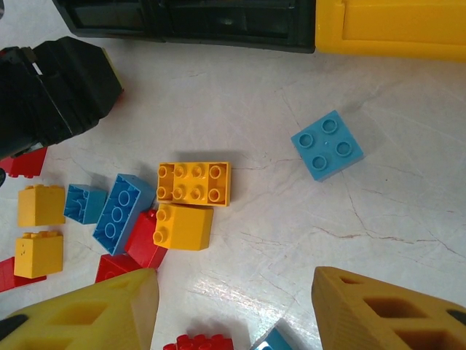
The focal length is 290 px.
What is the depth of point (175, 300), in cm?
23.8
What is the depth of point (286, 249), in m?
0.198
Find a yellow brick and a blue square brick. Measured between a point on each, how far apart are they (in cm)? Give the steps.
Yellow brick: at (183, 226), depth ≈ 21.1 cm
Blue square brick: at (84, 202), depth ≈ 28.1 cm
Offset in the image plane ≈ 11.0 cm
Depth offset = 28.1 − 21.1 = 7.0 cm
Straight-line distance = √(offset in the image plane² + depth offset²) = √(11.0² + 7.0²) = 13.0 cm
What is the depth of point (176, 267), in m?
0.239
